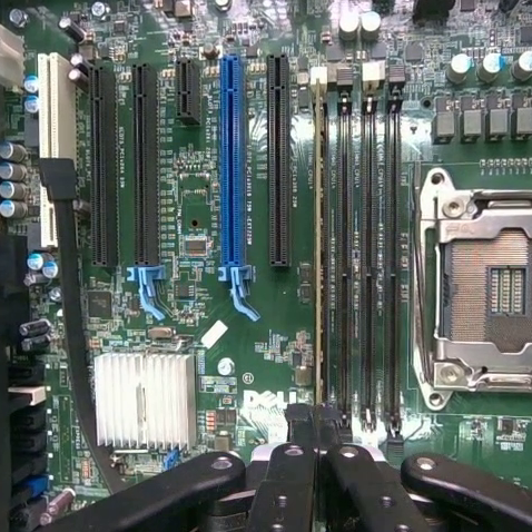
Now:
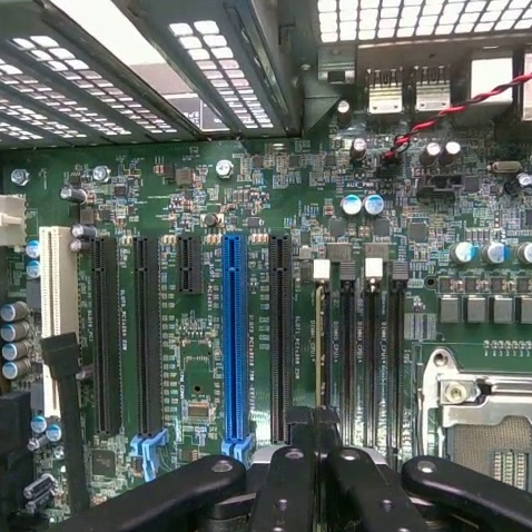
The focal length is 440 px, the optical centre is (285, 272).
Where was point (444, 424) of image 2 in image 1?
[442, 239]
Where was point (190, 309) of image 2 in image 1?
[189, 143]
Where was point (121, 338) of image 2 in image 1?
[119, 176]
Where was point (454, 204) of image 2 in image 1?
[450, 24]
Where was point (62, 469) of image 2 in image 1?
[59, 312]
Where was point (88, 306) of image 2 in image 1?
[86, 145]
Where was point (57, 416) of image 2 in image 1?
[54, 246]
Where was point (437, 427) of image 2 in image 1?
[435, 245]
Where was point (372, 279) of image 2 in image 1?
[369, 94]
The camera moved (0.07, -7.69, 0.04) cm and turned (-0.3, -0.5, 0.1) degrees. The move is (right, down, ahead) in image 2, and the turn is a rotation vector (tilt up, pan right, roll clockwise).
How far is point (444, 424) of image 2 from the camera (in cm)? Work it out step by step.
Same point in image 1: (442, 239)
Lens distortion: small
With the camera's turn undone = (442, 239) rotated by (0.3, 0.5, -0.1) degrees = (446, 236)
Shift in y = 236 - 424 = -188 px
Pixels from centre = 236 - 272 = -36 px
Depth = (focal length * move down - pixels from centre * move ahead) / shift = (440 * (-7.69) - (-36) * 0.04) / (-188) = (-3383.6 - (-1.44)) / (-188) = -3382.16 / (-188) = 18.0 cm
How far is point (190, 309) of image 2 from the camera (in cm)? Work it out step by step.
Same point in image 1: (189, 143)
Lens distortion: small
With the camera's turn undone = (189, 143) rotated by (0.3, 0.5, -0.1) degrees = (193, 141)
Shift in y = 141 - 309 = -168 px
Pixels from centre = 141 - 272 = -131 px
Depth = (focal length * move down - pixels from centre * move ahead) / shift = (440 * (-7.69) - (-131) * 0.04) / (-168) = (-3383.6 - (-5.24)) / (-168) = -3378.36 / (-168) = 20.1 cm
